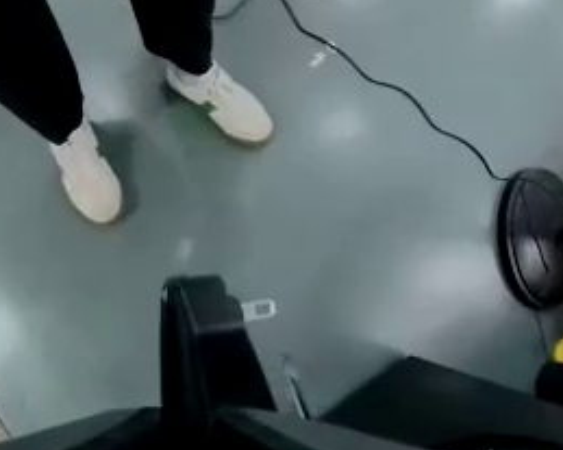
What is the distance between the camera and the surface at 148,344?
24.2 inches.
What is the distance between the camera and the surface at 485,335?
33.9 inches.
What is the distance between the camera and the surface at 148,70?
26.9 inches.
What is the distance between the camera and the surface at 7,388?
19.8 inches.
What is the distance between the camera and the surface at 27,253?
21.7 inches.
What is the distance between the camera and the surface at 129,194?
25.3 inches.
